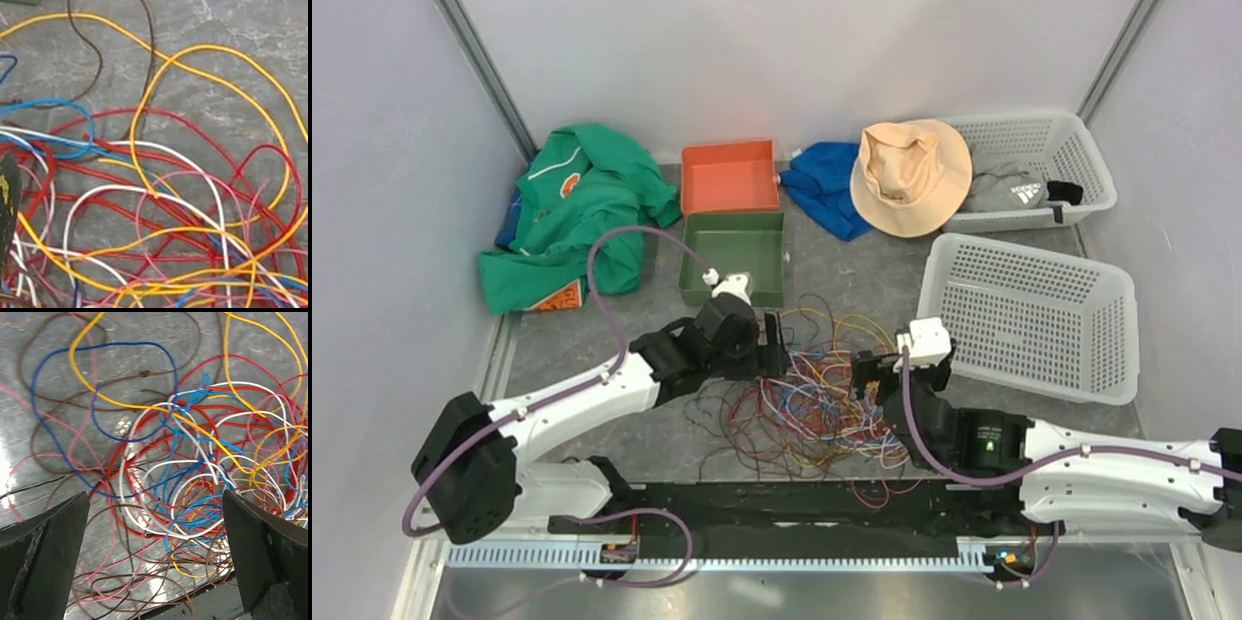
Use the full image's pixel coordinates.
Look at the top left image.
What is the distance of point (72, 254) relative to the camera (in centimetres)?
32.7

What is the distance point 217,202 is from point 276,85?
0.094 metres

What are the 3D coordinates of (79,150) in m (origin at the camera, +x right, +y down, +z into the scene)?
(-0.045, -0.003, 0.353)

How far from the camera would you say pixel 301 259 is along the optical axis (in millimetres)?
312

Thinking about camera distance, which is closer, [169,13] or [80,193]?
[80,193]

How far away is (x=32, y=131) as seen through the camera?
0.363 meters

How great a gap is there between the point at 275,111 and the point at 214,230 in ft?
0.287

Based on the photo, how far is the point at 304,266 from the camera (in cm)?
31.0

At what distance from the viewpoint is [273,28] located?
0.372m

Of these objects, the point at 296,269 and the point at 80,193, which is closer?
the point at 296,269

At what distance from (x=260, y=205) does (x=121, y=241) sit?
0.081 metres

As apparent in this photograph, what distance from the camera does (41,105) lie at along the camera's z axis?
1.210 feet

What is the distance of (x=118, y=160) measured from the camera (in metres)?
0.346

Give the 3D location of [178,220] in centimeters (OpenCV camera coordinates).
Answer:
(1.4, 3.7, 32.8)

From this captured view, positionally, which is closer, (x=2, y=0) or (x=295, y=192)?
(x=295, y=192)

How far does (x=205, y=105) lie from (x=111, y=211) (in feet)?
0.286

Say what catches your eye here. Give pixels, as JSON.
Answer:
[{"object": "cables", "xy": [188, 283]}]

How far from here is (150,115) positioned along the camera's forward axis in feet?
1.172
